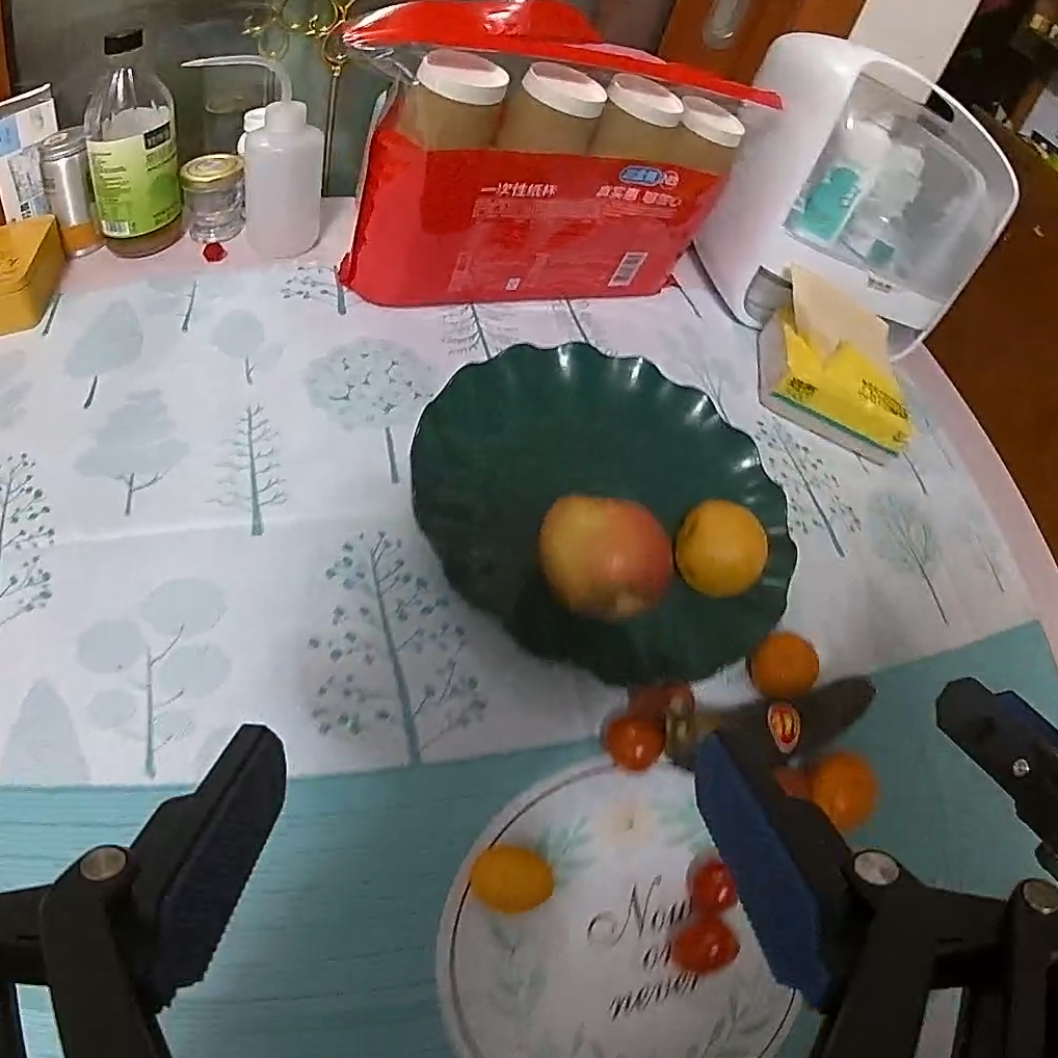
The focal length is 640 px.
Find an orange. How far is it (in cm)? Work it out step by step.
Location: (720, 546)
Edges: (700, 592), (743, 506)
Apparent size = √((743 − 700)² + (592 − 506)²) = 96 px
Physical size ≈ 5.4 cm
Depth = focal length × physical size / apparent size = 640 × 5.4 / 96 = 36.0 cm
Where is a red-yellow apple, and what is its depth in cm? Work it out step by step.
Location: (606, 556)
Edges: (539, 556), (672, 561)
Apparent size = √((672 − 539)² + (561 − 556)²) = 133 px
Physical size ≈ 6.5 cm
Depth = focal length × physical size / apparent size = 640 × 6.5 / 133 = 31.3 cm
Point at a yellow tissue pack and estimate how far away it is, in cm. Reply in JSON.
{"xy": [840, 385], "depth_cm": 43.3}
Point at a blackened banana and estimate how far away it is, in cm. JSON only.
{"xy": [829, 707], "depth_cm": 30.5}
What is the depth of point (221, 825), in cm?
8.3
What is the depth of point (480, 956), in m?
0.248
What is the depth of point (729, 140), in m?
0.365
